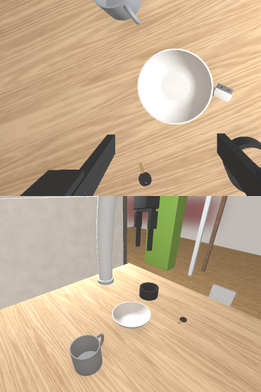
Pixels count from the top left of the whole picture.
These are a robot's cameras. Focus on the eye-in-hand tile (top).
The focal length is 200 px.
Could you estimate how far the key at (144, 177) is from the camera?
46 cm
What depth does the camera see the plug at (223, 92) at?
39 cm
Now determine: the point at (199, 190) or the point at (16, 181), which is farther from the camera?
the point at (16, 181)
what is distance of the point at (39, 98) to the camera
53 cm
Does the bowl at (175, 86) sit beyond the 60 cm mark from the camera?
no
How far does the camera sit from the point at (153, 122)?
45 cm
